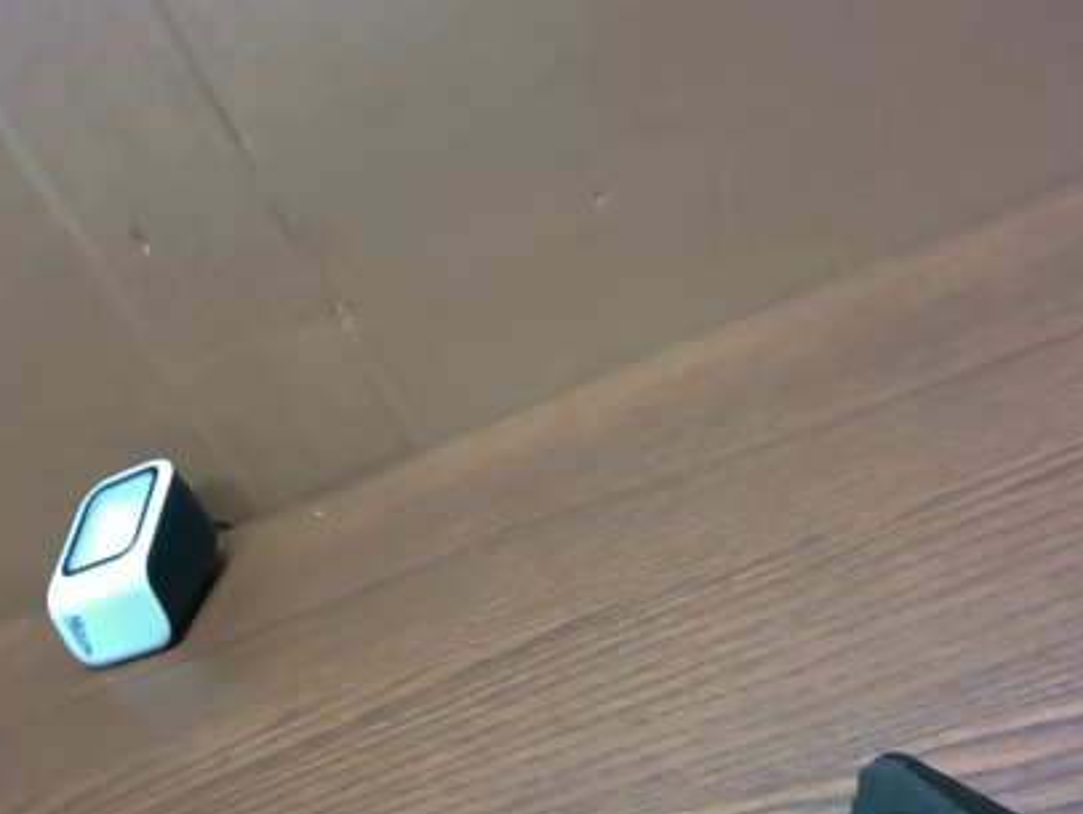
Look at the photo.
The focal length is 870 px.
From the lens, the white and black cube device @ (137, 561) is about 56.3 centimeters away.
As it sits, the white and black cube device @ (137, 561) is 8.5 centimeters tall.
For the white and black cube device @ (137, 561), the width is 12.0 centimeters.
